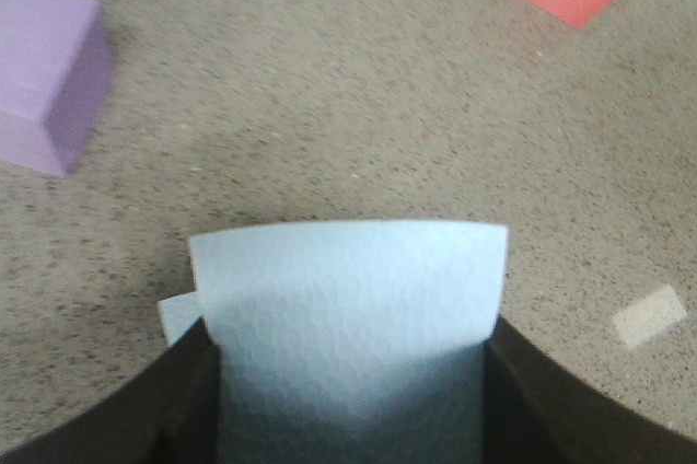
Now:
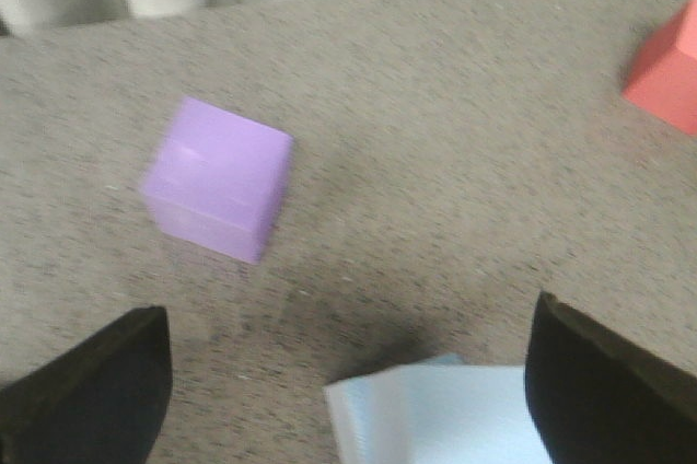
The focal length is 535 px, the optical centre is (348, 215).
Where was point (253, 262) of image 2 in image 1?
[64, 174]
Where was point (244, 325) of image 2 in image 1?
[54, 253]
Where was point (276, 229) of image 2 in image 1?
[98, 134]
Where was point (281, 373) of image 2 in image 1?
[107, 306]
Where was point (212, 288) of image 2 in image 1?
[8, 208]
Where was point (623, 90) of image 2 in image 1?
out of view
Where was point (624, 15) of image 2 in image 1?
out of view
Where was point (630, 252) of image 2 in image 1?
[518, 151]
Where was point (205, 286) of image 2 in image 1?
out of view
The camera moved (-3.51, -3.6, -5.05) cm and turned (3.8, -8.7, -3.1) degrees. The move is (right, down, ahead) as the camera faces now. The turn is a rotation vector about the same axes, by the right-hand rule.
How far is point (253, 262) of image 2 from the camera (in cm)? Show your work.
In image 1: (64, 174)
Lens distortion: small
Corrected for the turn = (64, 174) rotated by (-3.8, 8.7, 3.1) degrees = (163, 199)
Parallax in x = 163 - 253 = -90 px
Pixels from centre = 163 - 348 = -185 px
Depth = (focal length * move right - pixels from centre * move ahead) / parallax = (535 * (-3.51) - (-185) * (-5.05)) / (-90) = (-1877.85 - 934.25) / (-90) = -2812.1 / (-90) = 31.2 cm
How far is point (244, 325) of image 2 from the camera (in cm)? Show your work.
In image 1: (54, 253)
Lens distortion: small
Corrected for the turn = (54, 253) rotated by (-3.8, 8.7, 3.1) degrees = (149, 272)
Parallax in x = 149 - 244 = -95 px
Pixels from centre = 149 - 348 = -199 px
Depth = (focal length * move right - pixels from centre * move ahead) / parallax = (535 * (-3.51) - (-199) * (-5.05)) / (-95) = (-1877.85 - 1004.95) / (-95) = -2882.8 / (-95) = 30.3 cm
